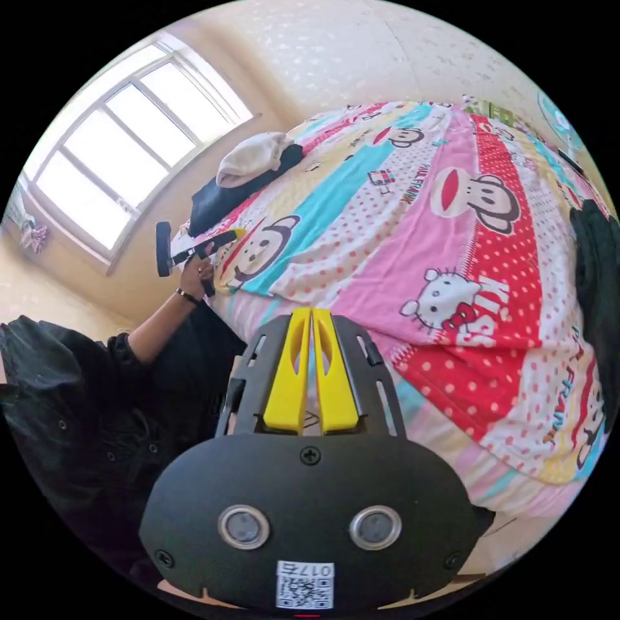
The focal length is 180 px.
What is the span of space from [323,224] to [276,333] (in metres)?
0.310

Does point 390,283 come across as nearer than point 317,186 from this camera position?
Yes

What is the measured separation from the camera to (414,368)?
0.171 metres

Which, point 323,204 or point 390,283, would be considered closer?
point 390,283

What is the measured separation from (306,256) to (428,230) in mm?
212

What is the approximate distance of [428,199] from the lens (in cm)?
26.5

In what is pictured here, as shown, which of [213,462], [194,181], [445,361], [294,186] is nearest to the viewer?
[213,462]

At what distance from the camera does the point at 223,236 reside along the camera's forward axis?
41.9 cm

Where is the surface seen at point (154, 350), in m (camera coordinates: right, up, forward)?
(-0.389, -0.084, 0.347)

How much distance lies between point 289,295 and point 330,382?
22.1 cm

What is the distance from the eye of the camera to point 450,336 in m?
0.162

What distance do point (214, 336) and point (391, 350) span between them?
19.41 inches

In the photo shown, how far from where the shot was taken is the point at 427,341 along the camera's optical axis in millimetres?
172

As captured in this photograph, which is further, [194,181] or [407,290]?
[194,181]

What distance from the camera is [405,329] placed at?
0.618 ft

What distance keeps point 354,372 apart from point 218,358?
51.0 cm

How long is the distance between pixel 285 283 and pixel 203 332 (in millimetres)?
354

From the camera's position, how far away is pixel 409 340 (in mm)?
183

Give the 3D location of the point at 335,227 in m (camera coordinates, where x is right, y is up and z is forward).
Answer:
(0.048, 0.169, 0.316)

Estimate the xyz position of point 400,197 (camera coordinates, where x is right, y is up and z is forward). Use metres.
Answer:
(0.177, 0.233, 0.285)

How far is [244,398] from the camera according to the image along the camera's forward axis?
0.212 ft

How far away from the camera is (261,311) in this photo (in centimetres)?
30.0

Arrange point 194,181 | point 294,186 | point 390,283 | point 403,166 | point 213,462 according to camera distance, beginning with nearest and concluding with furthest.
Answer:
point 213,462, point 390,283, point 403,166, point 294,186, point 194,181
